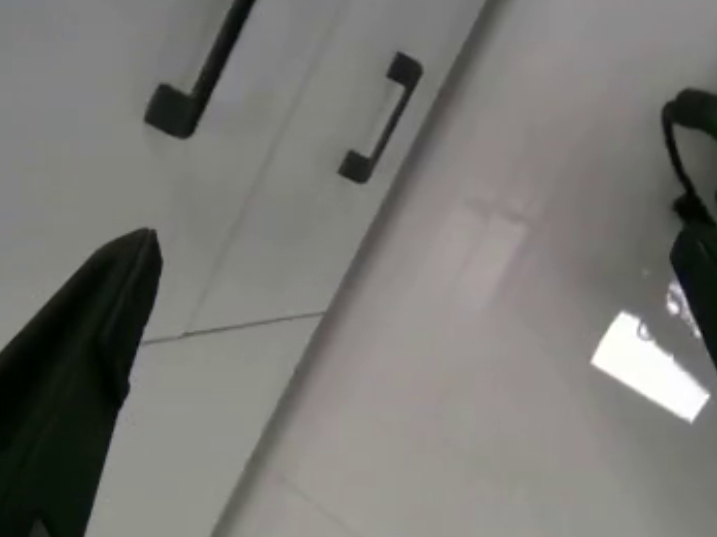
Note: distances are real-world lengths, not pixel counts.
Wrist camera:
The vector from the spot at <44, 162> to the spot at <315, 257> has a length of 25.1 cm.
Comparing the spot at <77, 62> with the spot at <554, 219>, the object at greater depth is the spot at <554, 219>.
Comparing the spot at <44, 162> with the spot at <302, 312>, the nearer to the camera is the spot at <44, 162>.
